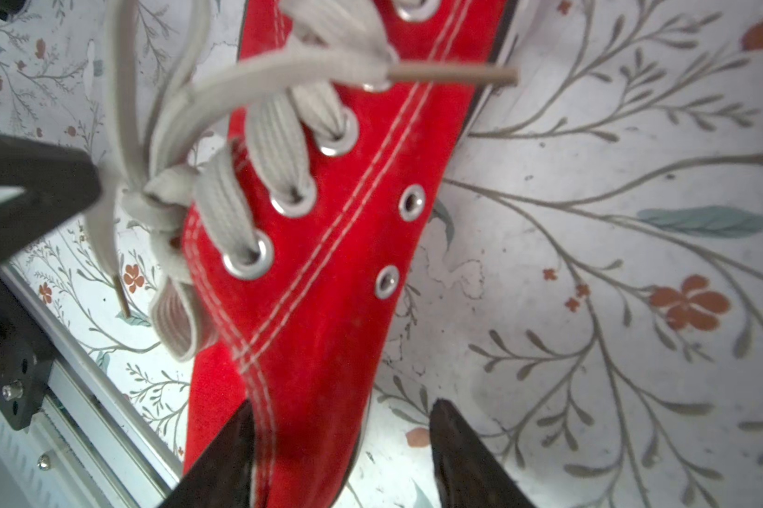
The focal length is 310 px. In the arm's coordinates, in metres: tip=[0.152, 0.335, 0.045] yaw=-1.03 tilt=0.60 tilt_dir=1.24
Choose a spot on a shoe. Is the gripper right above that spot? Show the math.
Shoe: pixel (287, 232)
Spot straight below the gripper: (348, 419)
Error right in the image ≈ 0.000 m
Error up in the image ≈ 0.052 m
Image right, in the arm's axes = (cos(yaw), sin(yaw)) = (cos(-1.03), sin(-1.03)) = (0.515, -0.857)
Image up, in the arm's axes = (-sin(yaw), cos(yaw)) = (0.857, 0.515)
Move = error right × image right + error up × image up = 0.000 × (0.515, -0.857) + 0.052 × (0.857, 0.515) = (0.045, 0.027) m
New position = tip + move = (0.152, 0.335) + (0.045, 0.027) = (0.197, 0.362) m
Length of the move = √(0.045² + 0.027²) = 0.052 m
Lined up (within 0.02 m)? 0.052 ≥ 0.02, so no
